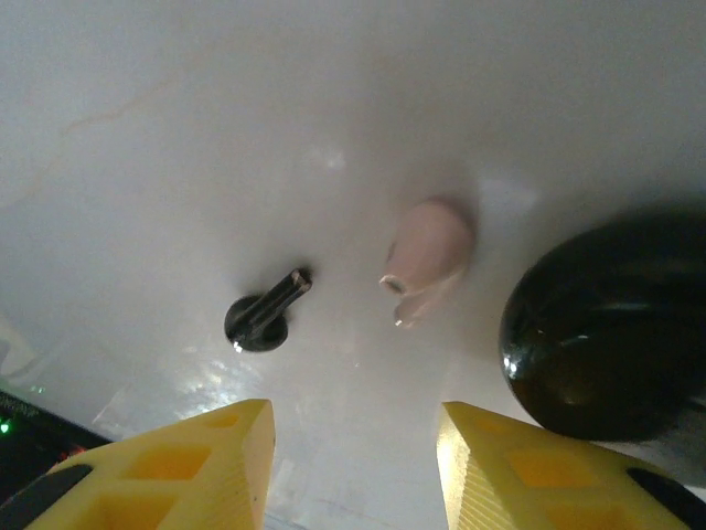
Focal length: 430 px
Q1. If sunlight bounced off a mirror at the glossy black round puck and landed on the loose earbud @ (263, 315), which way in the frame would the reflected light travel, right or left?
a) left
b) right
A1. a)

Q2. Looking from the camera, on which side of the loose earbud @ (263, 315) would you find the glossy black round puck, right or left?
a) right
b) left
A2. a)

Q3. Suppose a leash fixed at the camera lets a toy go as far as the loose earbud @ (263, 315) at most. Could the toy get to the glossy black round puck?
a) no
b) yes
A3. b)

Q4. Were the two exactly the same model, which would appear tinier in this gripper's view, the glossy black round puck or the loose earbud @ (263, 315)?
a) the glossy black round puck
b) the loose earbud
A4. b)

